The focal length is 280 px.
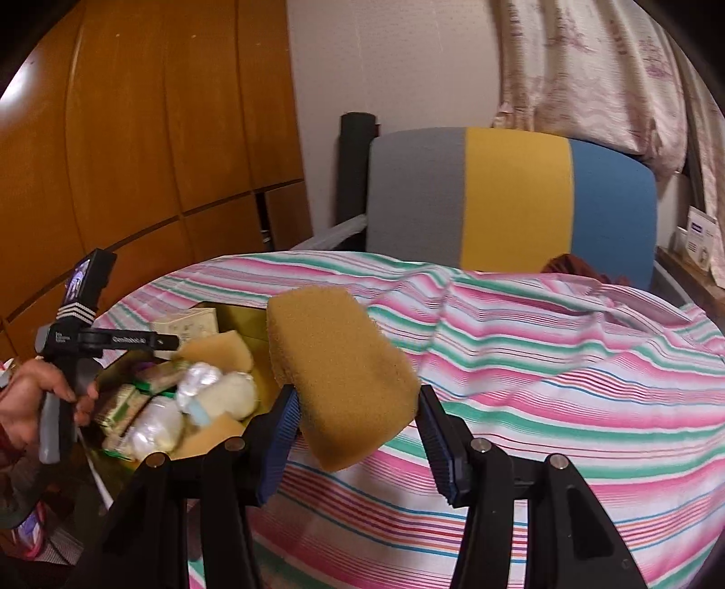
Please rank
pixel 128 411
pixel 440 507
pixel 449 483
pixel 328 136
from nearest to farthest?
pixel 449 483
pixel 440 507
pixel 128 411
pixel 328 136

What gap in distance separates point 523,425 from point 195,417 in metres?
0.293

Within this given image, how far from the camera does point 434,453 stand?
0.084 metres

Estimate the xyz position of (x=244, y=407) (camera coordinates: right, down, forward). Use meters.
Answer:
(-0.100, 0.082, 0.227)

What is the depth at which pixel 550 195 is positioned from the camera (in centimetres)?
65.7

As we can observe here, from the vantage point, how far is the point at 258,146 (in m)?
1.040

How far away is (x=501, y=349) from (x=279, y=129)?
4.503ft

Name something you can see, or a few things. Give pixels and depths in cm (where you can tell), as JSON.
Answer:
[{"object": "gold box", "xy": [240, 317], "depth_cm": 37.8}, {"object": "tan sponge", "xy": [340, 371], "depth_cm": 10.8}, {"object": "pale curtain", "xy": [589, 68]}, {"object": "cream box", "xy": [185, 323], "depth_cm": 30.9}]

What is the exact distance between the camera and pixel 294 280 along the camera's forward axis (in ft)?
1.760

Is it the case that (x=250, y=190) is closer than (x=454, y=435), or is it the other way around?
(x=454, y=435)

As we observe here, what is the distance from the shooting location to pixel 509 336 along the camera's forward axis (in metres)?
0.321

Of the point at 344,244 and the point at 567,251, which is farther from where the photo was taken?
the point at 344,244

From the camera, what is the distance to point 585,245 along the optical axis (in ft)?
2.101

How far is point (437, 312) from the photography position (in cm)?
37.5

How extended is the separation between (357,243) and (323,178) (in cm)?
55.2

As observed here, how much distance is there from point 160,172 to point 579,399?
1176mm

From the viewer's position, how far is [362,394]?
4.08 inches

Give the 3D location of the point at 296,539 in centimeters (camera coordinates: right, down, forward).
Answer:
(-4.2, 15.7, 14.6)
